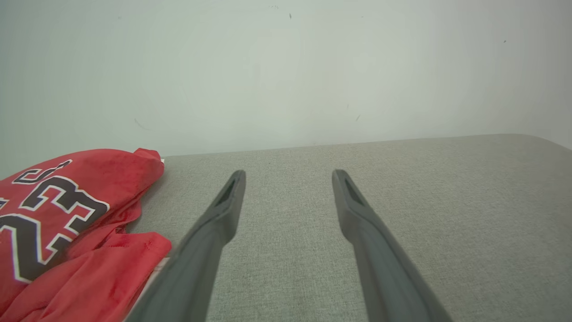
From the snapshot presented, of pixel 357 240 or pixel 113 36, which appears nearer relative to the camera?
pixel 357 240

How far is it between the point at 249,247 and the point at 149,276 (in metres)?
0.095

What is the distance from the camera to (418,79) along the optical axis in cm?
55.5

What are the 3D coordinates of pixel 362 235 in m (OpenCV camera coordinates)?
(0.025, 0.027, 0.070)

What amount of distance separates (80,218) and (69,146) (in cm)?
51.4

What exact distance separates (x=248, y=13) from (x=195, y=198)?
395 mm

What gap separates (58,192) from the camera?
0.200 m

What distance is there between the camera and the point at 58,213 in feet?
0.634

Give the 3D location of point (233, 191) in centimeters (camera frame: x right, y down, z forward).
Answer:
(-2.1, 1.5, 9.1)

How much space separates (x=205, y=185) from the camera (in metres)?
0.336

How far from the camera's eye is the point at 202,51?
485 mm

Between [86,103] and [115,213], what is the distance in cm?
42.5

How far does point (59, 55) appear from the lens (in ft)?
1.512

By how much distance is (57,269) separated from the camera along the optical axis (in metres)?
0.178

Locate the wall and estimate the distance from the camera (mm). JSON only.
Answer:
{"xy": [286, 67], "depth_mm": 515}

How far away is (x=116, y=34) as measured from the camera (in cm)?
45.5

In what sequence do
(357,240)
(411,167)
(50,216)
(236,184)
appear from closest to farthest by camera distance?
1. (357,240)
2. (236,184)
3. (50,216)
4. (411,167)

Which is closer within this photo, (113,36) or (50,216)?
(50,216)
